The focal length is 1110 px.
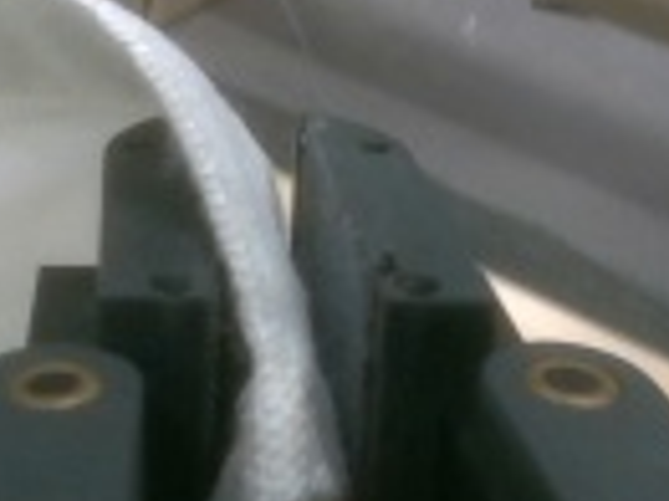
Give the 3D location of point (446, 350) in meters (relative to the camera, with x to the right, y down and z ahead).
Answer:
(0.007, 0.006, 0.076)

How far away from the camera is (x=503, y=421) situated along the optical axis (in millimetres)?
70

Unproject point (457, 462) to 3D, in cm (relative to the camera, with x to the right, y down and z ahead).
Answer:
(0.8, 1.4, 7.7)

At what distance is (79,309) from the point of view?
0.081m

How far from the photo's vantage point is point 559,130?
2.025 m

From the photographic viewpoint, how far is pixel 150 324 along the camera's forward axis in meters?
0.076

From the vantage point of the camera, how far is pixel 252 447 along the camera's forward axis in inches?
3.21

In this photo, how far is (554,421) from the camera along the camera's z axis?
6.9cm

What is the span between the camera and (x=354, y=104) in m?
1.940

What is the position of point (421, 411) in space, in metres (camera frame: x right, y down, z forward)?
(0.005, 0.011, 0.078)

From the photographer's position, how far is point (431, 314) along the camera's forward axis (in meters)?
0.075

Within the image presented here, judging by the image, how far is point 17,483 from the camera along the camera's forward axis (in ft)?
0.196
